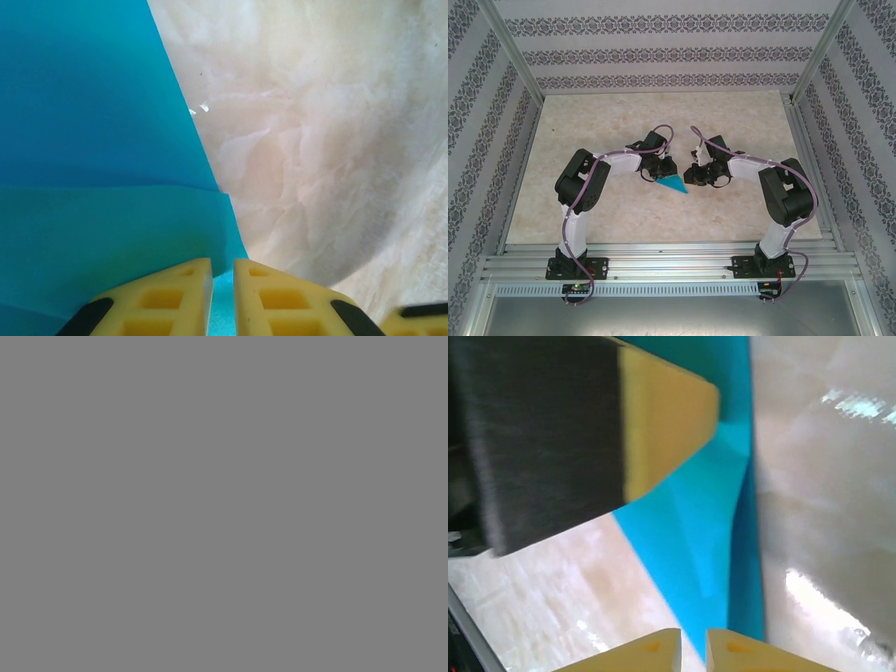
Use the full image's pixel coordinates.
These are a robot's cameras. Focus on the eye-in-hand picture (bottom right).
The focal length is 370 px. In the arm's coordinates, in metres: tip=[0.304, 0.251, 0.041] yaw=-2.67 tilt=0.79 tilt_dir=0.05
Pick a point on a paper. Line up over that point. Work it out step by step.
Paper: at (701, 512)
Going straight down, the gripper lands at: (765, 604)
Gap right in the picture ≈ -0.025 m
Gap up in the picture ≈ 0.027 m
Picture right, in the arm's axes = (cos(yaw), sin(yaw)) = (cos(-2.67), sin(-2.67)) = (-0.891, -0.454)
Picture up, in the arm's axes = (-sin(yaw), cos(yaw)) = (0.454, -0.891)
Move = gap right × picture right + gap up × picture up = -0.025 × (-0.891, -0.454) + 0.027 × (0.454, -0.891) = (0.035, -0.013) m
Target = tip + move = (0.304, 0.251) + (0.035, -0.013) = (0.339, 0.238) m
Length of the move = √(0.035² + (-0.013)²) = 0.037 m
Lined up before moving (within 0.02 m)? 0.037 ≥ 0.02, so no
